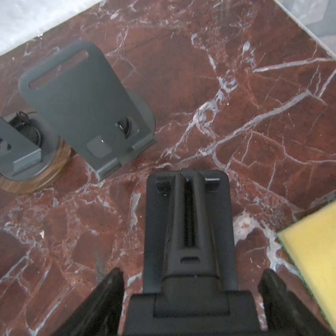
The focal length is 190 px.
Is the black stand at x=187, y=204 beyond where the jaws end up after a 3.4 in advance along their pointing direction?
No.
